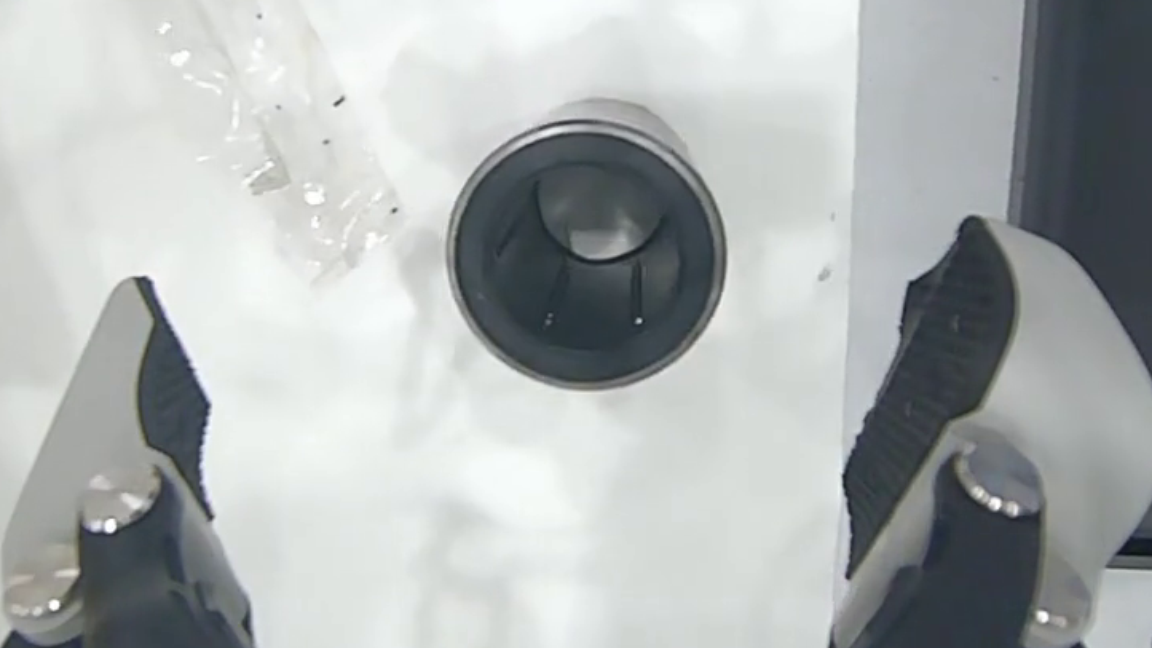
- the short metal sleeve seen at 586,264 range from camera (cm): 15.1
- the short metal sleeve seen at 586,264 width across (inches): 2.0
